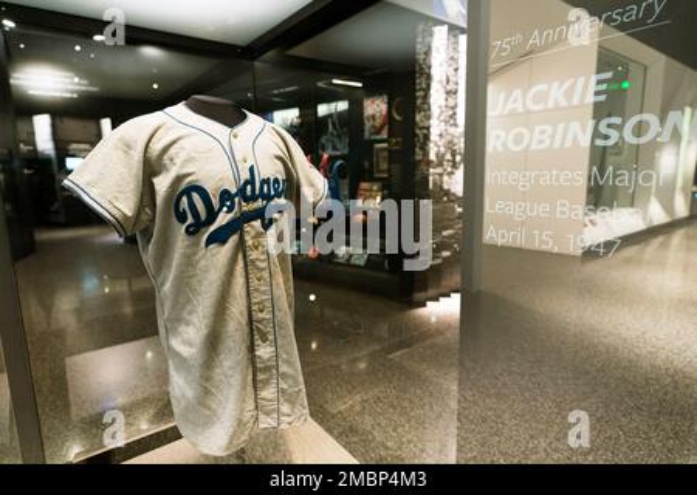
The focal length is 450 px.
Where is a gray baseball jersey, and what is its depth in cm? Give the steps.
Location: (209, 262)
Opposite edges: (172, 107), (247, 438)
Size in the image = √((247 − 172)² + (438 − 107)²) = 339 px
Actual size ≈ 84.0 cm
Distance = focal length × actual size ÷ size in the image = 450 × 84.0 ÷ 339 = 111.5 cm
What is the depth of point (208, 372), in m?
1.114
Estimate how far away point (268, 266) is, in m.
1.153
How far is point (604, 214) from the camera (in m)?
1.486
